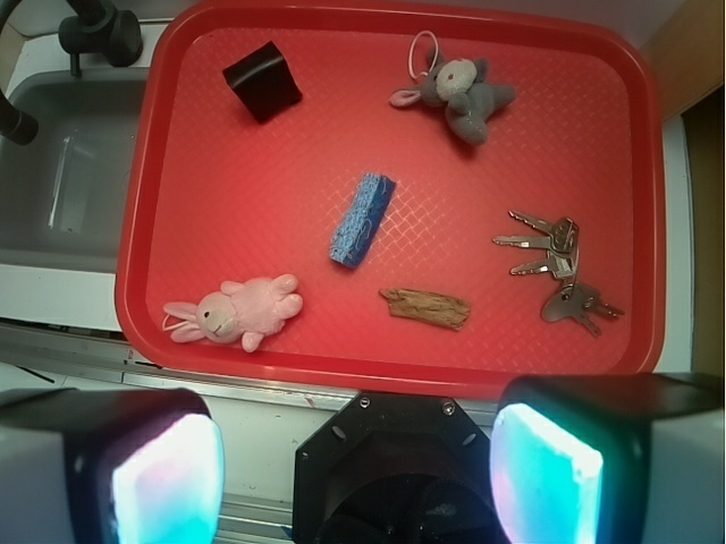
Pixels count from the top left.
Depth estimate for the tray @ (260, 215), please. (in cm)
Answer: Approximately 29.2 centimetres.
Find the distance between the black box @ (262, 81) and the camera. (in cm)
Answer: Approximately 26.1 centimetres.
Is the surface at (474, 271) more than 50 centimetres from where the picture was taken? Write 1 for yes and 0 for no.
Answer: 0
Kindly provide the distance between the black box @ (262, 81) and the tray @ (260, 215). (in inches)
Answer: Approximately 3.8 inches.
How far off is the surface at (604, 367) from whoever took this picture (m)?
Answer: Approximately 0.272 metres.
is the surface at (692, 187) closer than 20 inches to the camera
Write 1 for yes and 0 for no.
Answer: 1
